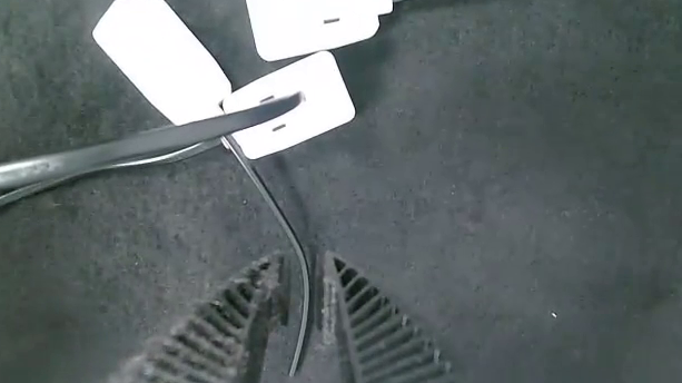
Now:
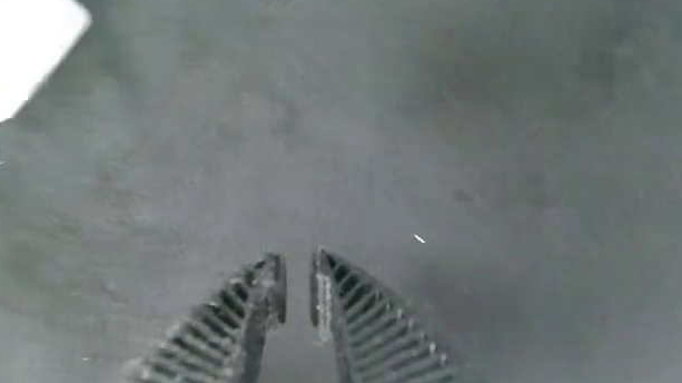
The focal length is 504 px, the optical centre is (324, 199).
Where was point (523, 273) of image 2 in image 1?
[636, 345]
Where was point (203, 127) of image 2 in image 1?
[400, 197]
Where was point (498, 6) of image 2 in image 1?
[646, 133]
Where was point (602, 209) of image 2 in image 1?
out of view
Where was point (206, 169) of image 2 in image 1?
[395, 230]
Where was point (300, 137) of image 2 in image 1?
[474, 213]
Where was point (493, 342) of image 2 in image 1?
out of view
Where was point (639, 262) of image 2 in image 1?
out of view
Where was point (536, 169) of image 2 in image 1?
[659, 261]
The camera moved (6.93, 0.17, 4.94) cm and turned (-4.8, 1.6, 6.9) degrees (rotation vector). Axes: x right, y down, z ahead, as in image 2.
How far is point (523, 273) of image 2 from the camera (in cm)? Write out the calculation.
Same point in image 1: (636, 345)
Lens distortion: small
Corrected for the turn = (636, 345) rotated by (4.8, -1.6, -6.9) degrees = (624, 262)
Disparity in x = 624 - 523 = 101 px
Pixels from centre = 624 - 324 = 300 px
Depth = (focal length * move right - pixels from centre * move ahead) / disparity = (504 * 6.93 - 300 * 4.94) / 101 = (3492.72 - 1482) / 101 = 2010.72 / 101 = 19.9 cm
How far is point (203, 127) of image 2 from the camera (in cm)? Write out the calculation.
Same point in image 1: (400, 197)
Lens distortion: small
Corrected for the turn = (400, 197) rotated by (4.8, -1.6, -6.9) degrees = (383, 147)
Disparity in x = 383 - 203 = 180 px
Pixels from centre = 383 - 324 = 59 px
Depth = (focal length * move right - pixels from centre * move ahead) / disparity = (504 * 6.93 - 59 * 4.94) / 180 = (3492.72 - 291.46) / 180 = 3201.26 / 180 = 17.8 cm
